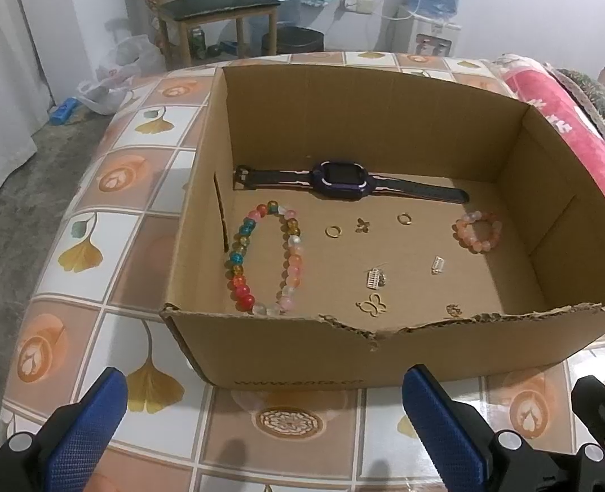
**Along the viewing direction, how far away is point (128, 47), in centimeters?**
127.4

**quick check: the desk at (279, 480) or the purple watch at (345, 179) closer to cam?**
desk

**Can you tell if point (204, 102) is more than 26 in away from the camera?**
No.

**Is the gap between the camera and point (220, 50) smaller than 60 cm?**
No.

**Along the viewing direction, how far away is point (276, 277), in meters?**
0.257

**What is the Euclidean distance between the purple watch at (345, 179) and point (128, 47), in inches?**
60.7

